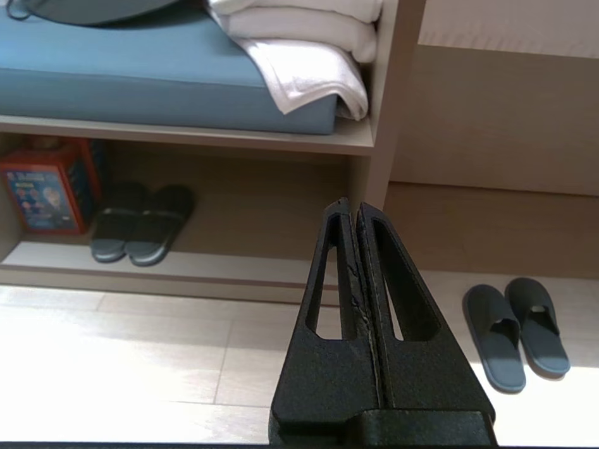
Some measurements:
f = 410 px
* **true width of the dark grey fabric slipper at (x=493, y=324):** 105 mm.
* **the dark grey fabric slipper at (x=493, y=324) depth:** 893 mm.
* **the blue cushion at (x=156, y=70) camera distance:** 660 mm.
